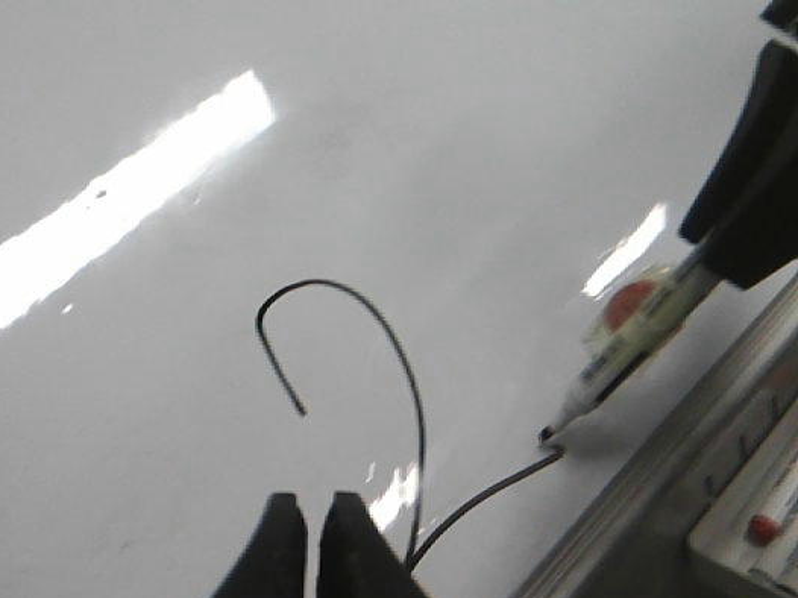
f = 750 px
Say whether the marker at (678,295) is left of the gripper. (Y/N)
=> N
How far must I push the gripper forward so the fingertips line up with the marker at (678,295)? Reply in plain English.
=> 159 millimeters from the fingertips.
